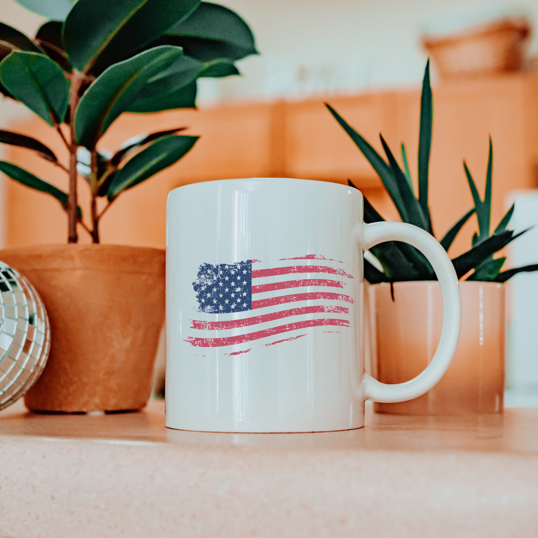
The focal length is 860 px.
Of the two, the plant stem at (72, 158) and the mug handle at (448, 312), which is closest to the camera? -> The mug handle.
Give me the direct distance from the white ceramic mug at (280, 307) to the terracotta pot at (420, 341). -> 12.0 cm.
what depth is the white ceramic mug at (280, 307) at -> 35.3 cm.
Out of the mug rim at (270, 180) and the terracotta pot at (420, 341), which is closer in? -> The mug rim.
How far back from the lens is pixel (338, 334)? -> 36.2 cm.
